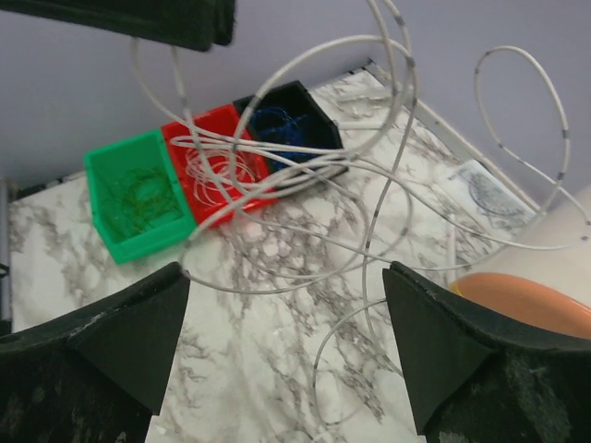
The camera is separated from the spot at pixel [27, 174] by 0.644 m.
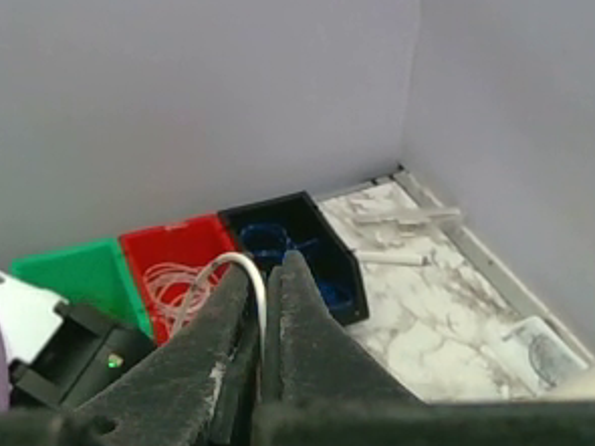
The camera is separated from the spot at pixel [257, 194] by 1.130 m.
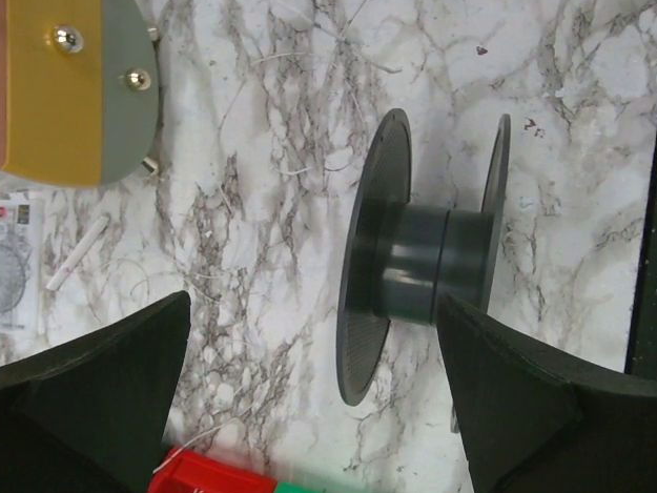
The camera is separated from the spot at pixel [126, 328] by 0.107 m.
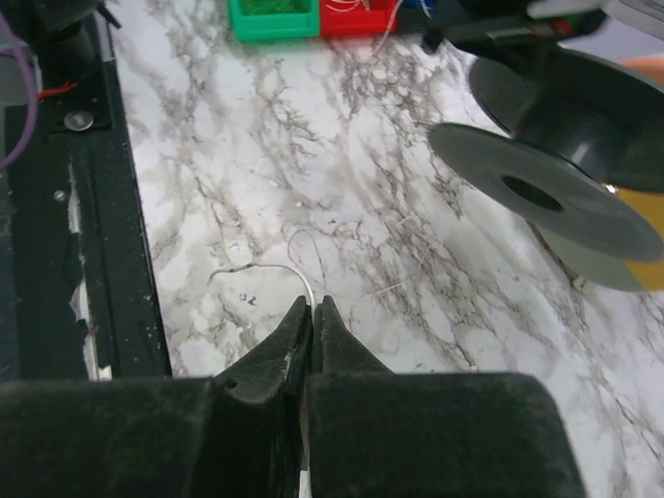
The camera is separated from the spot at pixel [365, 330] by 0.454 m.
